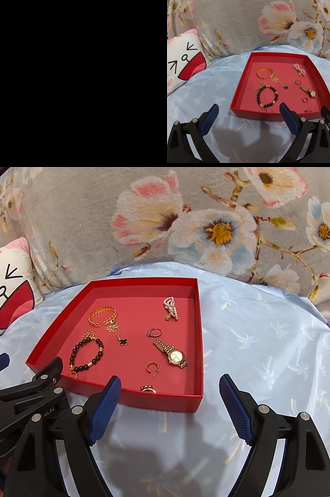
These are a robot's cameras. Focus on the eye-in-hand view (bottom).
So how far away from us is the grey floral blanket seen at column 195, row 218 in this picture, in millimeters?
I'd estimate 282 mm.
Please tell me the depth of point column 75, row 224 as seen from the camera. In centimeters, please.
Roughly 30.3 cm.
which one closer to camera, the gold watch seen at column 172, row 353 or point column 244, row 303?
The gold watch seen at column 172, row 353, it seems.
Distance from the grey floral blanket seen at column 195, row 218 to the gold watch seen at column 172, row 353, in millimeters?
Around 301 mm.
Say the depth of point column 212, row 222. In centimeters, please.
I'd estimate 27.8 cm.
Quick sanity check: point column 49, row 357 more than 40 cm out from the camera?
No.
